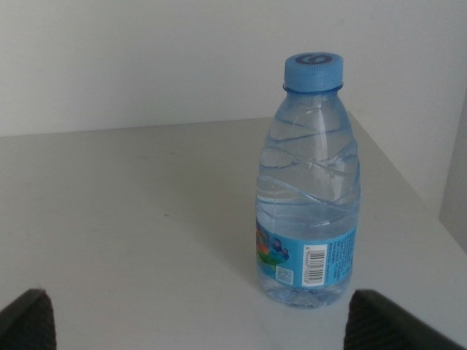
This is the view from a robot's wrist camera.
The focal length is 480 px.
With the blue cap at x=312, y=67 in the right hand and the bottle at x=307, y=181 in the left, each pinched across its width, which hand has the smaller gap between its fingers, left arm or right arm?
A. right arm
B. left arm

A. right arm

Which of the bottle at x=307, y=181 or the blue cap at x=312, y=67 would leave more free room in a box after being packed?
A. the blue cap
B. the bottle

A. the blue cap

